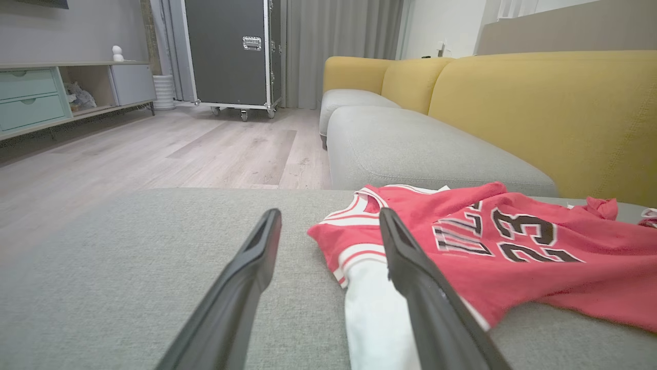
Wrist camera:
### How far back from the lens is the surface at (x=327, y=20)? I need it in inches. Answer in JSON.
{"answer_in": 118.3}

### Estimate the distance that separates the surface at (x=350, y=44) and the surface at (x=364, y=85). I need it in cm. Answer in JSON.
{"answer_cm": 96.1}

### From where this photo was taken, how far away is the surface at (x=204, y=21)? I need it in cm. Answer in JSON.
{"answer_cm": 205.0}

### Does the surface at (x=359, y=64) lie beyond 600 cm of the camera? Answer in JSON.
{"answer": false}

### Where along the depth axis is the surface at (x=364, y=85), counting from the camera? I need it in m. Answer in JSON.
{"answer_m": 2.573}

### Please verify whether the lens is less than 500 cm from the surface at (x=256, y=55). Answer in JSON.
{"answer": true}

